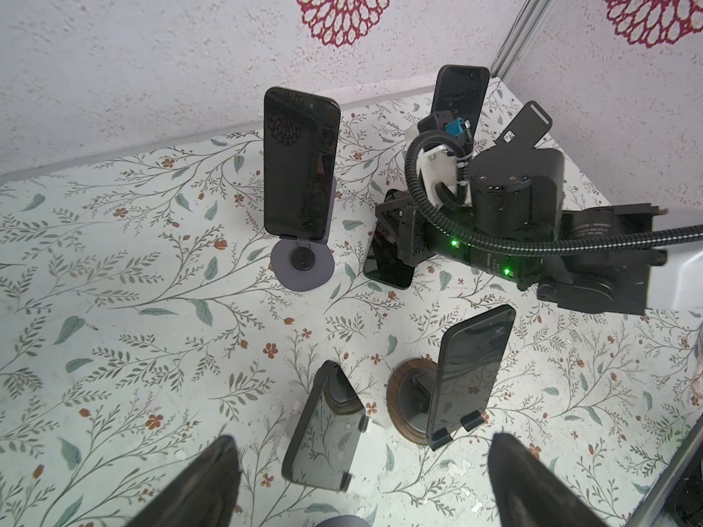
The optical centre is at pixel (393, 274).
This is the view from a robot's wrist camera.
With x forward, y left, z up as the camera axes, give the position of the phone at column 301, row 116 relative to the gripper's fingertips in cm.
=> 20.0, 6.3, 19.0
